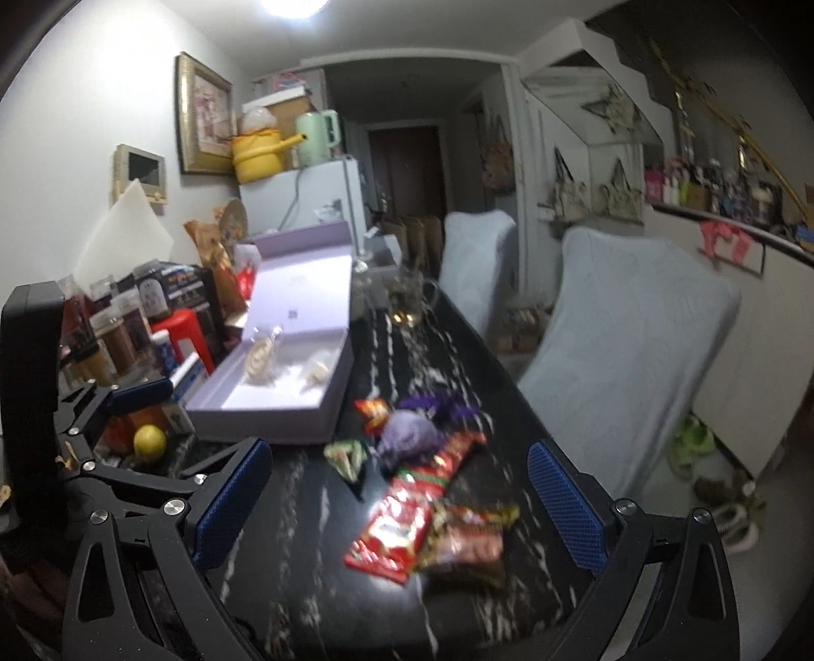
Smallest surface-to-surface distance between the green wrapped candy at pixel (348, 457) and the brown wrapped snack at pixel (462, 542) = 9cm
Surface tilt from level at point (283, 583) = 0°
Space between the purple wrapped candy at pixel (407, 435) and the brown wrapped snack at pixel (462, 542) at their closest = 8cm
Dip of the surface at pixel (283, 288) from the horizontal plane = 35°
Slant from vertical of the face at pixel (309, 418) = 2°
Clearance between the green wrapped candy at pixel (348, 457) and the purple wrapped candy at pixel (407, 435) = 2cm
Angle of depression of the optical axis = 25°
